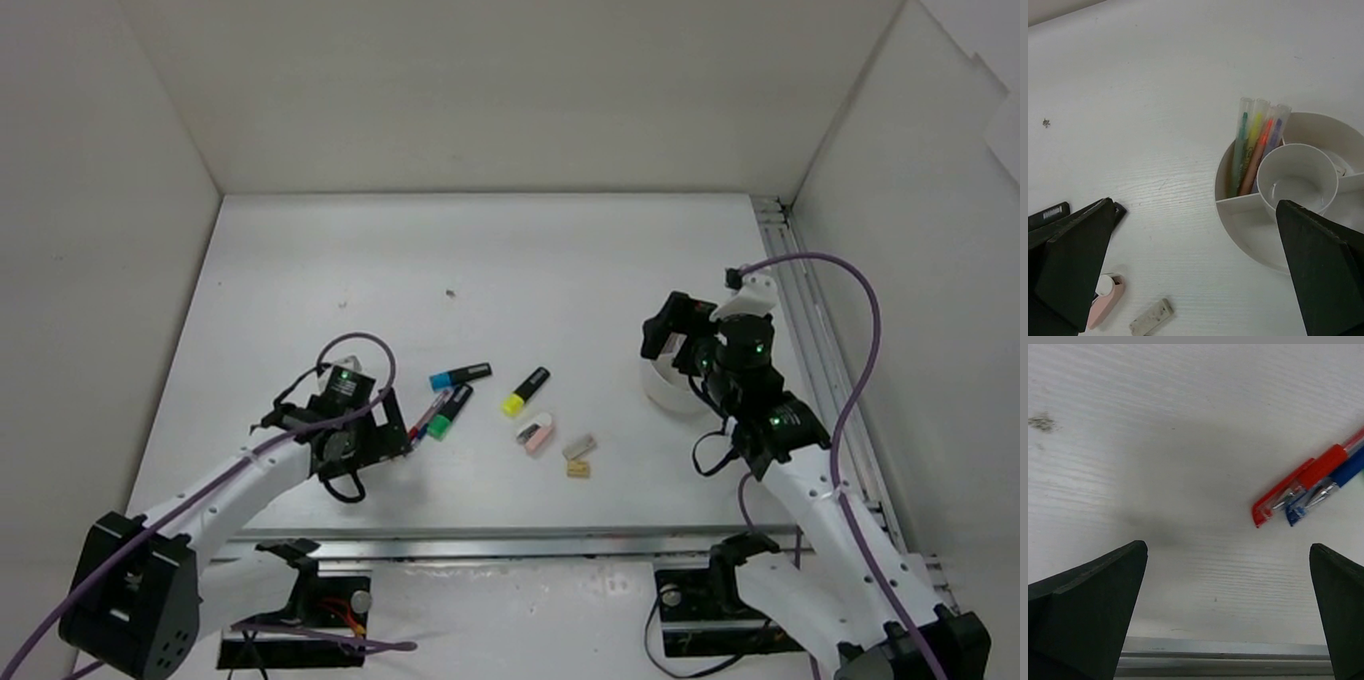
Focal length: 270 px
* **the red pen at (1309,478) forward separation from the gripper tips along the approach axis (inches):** 1.3
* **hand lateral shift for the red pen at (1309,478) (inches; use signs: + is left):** -1.8
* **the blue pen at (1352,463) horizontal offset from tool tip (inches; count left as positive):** -2.8
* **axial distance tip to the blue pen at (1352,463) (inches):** 1.6
